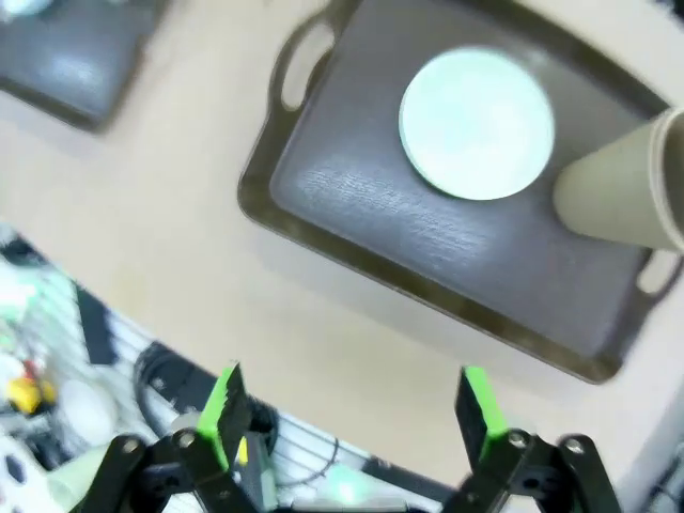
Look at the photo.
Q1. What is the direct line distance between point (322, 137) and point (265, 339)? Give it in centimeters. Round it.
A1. 19

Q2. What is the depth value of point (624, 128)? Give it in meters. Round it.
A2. 0.29

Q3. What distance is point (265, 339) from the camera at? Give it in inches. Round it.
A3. 14

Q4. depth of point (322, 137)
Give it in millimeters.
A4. 324

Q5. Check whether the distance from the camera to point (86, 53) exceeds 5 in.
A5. yes

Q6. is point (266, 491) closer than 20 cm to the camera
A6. no

